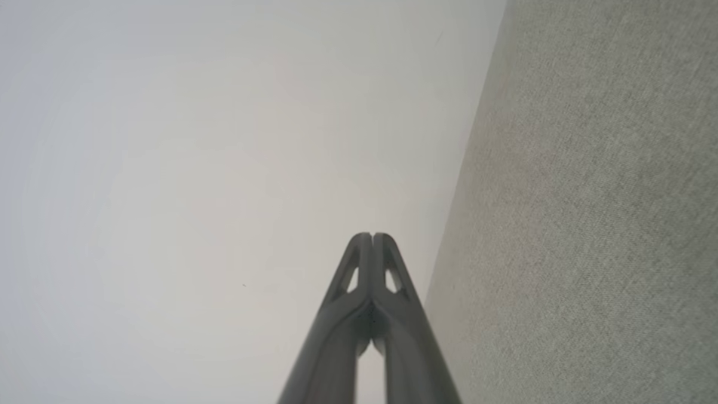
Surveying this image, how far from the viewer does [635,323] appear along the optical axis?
15.6cm

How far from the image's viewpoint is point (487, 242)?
0.320 m

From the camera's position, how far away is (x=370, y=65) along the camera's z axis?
0.526 metres

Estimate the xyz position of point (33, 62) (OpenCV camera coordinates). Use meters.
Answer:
(-0.440, -0.187, 0.486)

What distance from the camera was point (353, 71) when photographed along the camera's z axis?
528 millimetres

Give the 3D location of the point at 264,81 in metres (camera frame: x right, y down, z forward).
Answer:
(-0.135, -0.172, 0.525)

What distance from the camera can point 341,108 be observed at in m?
0.546

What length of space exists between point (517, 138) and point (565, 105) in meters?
0.061

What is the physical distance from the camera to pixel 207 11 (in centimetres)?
48.0

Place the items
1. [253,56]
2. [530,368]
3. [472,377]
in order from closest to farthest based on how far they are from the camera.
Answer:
1. [530,368]
2. [472,377]
3. [253,56]

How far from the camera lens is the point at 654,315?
14.8 centimetres

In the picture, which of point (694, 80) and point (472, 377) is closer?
point (694, 80)

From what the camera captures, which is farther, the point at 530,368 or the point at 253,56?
the point at 253,56

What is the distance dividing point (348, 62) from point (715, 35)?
0.452 m

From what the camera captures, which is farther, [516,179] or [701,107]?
[516,179]

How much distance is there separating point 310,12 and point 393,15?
4.50 inches

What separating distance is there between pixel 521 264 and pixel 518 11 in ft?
0.650

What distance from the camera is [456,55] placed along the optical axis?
529mm

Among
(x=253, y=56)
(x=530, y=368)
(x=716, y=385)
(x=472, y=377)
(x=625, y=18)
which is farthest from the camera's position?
(x=253, y=56)

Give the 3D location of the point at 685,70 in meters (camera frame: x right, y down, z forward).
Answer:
(0.125, -0.050, 0.132)

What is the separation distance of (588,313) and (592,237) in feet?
0.126

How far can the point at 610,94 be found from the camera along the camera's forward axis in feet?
0.567

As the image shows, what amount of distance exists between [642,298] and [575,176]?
71 millimetres
